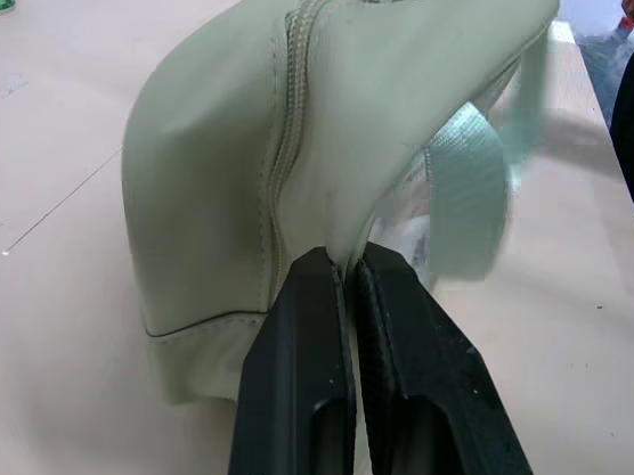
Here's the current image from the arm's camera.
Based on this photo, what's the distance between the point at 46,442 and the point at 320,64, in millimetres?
194

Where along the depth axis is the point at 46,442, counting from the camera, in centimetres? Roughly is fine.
19

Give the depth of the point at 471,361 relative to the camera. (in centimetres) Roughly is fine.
7

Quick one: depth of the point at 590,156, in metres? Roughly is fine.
0.40

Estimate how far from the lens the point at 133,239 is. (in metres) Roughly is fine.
0.12

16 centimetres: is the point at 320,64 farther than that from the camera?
Nope.

